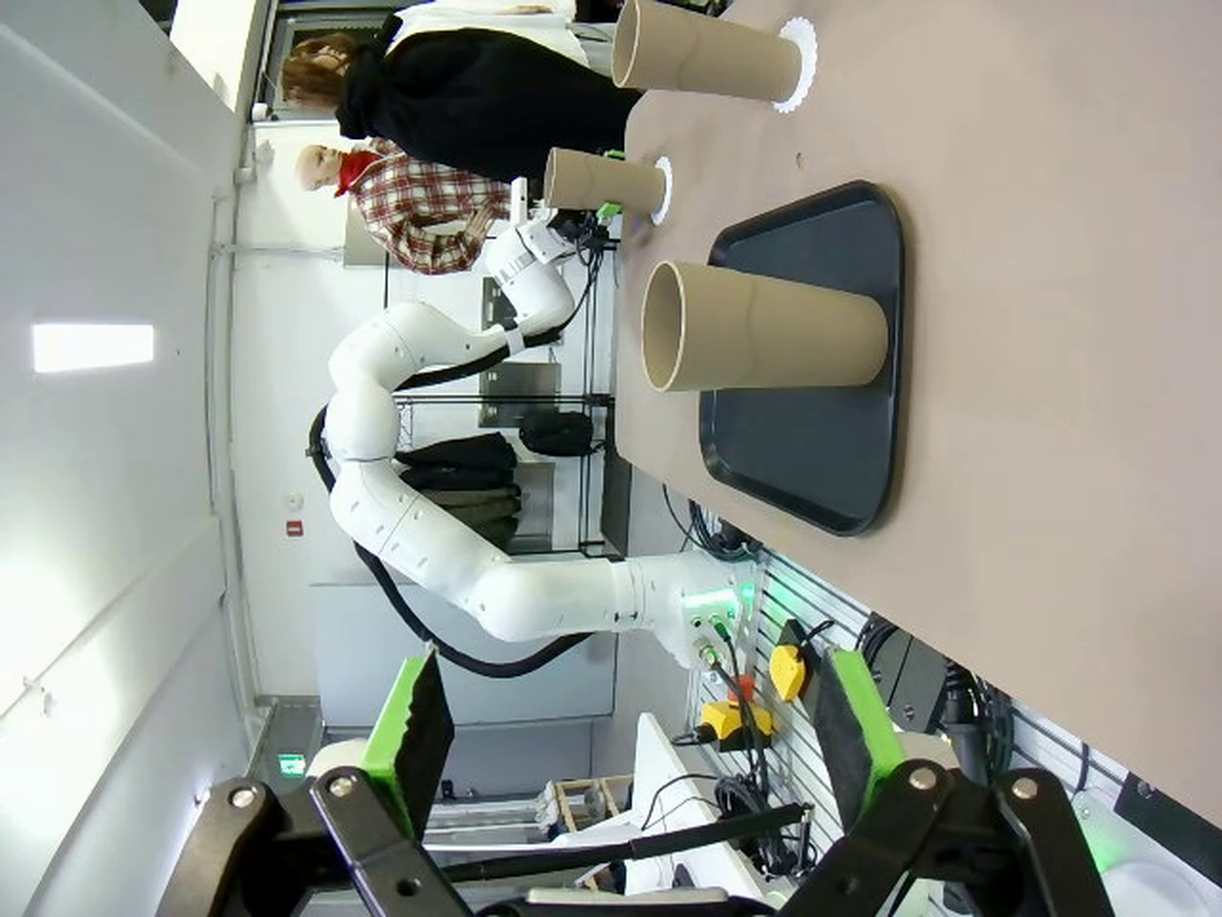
Please report the distance between the lens and the tray.

0.564m.

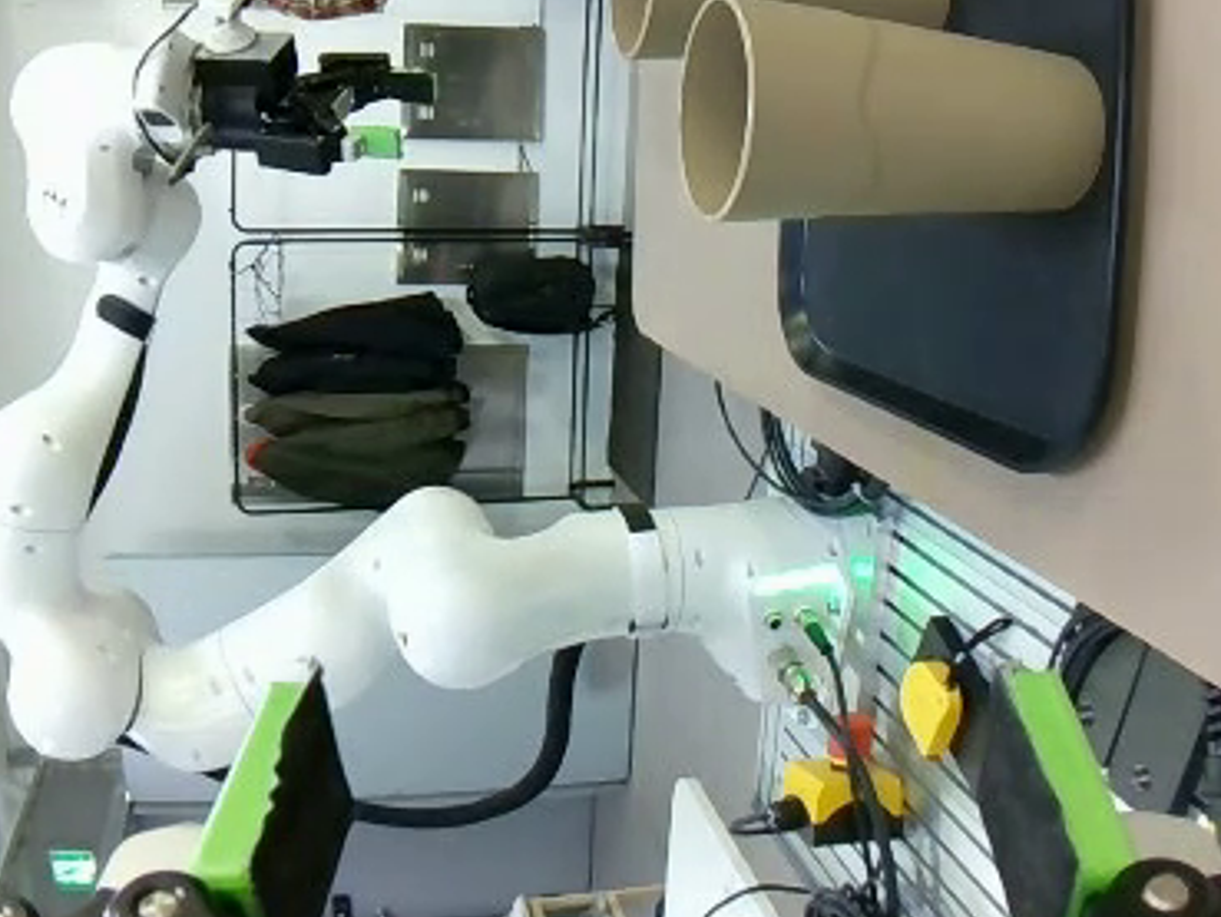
Please report the distance between the lens and the cup seen at (818, 114).

0.407m.

